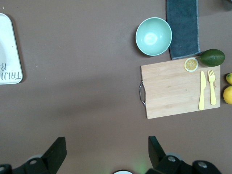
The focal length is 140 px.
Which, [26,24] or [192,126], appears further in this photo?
[192,126]

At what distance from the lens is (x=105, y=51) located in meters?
0.561

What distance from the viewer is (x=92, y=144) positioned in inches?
25.39

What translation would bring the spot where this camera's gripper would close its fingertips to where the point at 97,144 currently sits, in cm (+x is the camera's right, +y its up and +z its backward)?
(-8.1, -20.3, -48.1)

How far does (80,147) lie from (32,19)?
0.569 m

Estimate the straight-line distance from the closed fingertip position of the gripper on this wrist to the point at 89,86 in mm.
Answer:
442

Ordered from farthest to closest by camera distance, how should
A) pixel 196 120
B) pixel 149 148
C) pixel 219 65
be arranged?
pixel 196 120 > pixel 219 65 > pixel 149 148

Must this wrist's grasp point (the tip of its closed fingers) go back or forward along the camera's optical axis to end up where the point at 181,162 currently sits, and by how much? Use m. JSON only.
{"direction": "back", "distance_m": 0.062}

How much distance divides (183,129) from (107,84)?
406 millimetres

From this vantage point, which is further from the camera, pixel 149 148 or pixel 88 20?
pixel 88 20

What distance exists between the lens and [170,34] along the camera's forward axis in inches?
19.90

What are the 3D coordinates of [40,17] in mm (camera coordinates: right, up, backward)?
(-292, 268, -529)

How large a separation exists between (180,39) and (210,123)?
15.90 inches

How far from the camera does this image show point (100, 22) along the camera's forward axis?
1.765ft

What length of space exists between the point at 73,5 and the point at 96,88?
0.332 metres

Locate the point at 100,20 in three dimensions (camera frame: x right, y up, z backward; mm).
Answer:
(-64, 257, -537)

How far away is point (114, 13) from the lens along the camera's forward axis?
53.3cm

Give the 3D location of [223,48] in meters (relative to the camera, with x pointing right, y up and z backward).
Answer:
(0.437, 0.159, -0.569)

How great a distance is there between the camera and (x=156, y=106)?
23.73 inches

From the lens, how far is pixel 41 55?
55.8 cm

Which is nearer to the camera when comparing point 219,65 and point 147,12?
point 147,12

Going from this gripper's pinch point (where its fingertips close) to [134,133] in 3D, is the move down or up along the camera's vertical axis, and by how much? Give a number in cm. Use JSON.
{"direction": "down", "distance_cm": 14.8}

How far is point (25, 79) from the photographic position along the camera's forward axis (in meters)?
0.576

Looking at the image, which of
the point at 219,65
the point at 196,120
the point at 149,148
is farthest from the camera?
the point at 196,120

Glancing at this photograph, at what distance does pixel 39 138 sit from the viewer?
63.1 cm

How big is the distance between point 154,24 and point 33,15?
458mm

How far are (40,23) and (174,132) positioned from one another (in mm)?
729
